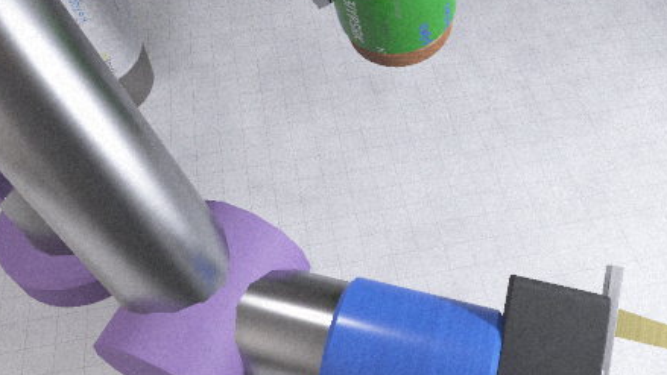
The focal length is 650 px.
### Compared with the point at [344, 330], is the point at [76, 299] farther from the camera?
Yes.

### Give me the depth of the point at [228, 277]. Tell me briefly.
Depth: 318 mm.

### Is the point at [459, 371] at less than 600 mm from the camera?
Yes.

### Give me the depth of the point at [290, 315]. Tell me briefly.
About 309 mm.

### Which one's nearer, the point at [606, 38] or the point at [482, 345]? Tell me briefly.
The point at [482, 345] is the nearer one.

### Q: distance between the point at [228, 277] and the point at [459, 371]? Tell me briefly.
approx 115 mm

